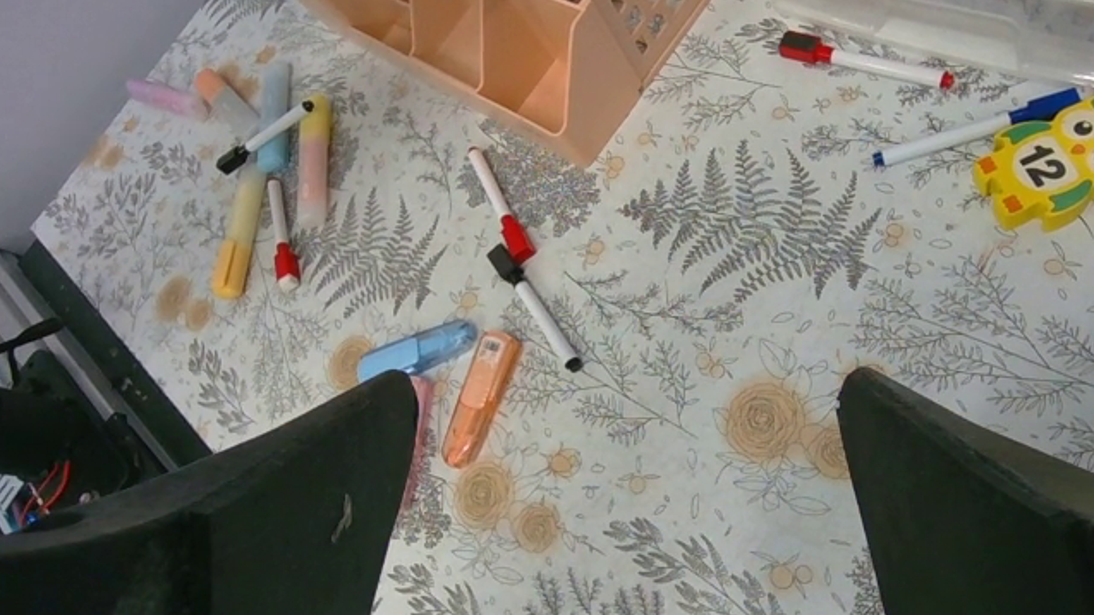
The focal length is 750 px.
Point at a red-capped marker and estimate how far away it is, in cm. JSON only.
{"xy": [802, 45], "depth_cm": 45.1}
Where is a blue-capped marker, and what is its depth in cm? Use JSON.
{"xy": [1045, 105], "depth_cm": 38.1}
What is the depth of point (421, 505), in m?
0.452
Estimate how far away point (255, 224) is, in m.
0.597
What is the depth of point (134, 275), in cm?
64.3
